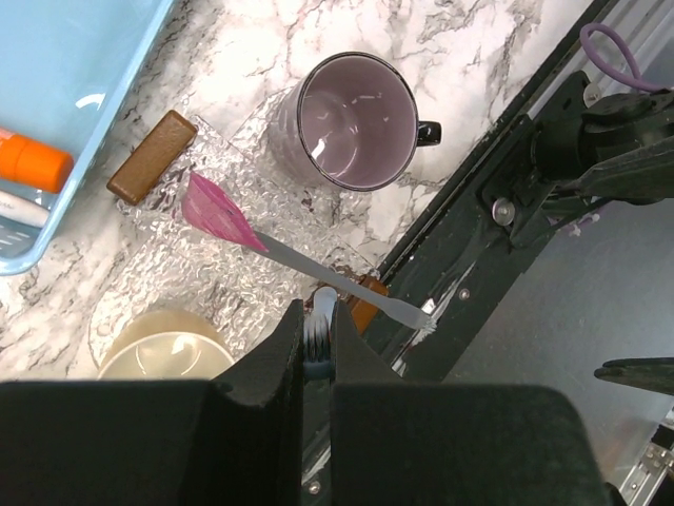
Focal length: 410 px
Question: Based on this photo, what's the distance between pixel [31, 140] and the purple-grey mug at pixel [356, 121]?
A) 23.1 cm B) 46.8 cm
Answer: A

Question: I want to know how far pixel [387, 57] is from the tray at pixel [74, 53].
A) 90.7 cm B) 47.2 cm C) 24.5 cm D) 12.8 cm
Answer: C

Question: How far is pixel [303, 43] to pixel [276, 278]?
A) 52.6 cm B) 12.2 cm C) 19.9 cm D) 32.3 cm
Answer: C

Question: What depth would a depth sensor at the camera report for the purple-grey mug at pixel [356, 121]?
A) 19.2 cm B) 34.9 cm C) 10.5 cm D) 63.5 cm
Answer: B

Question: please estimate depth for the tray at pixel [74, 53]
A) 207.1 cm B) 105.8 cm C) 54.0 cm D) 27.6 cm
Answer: D

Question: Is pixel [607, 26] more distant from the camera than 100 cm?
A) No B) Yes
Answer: A

